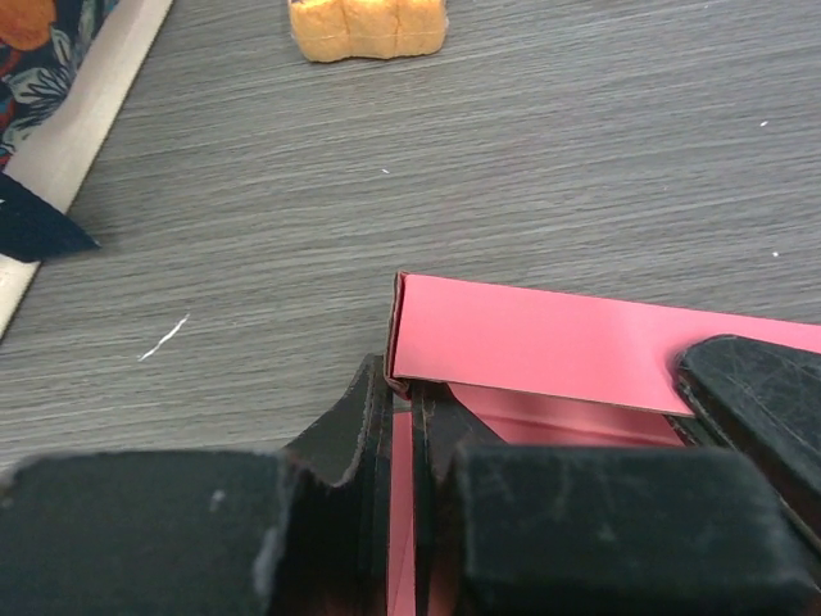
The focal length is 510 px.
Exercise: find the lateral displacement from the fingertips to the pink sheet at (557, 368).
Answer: Looks like 3 centimeters to the right.
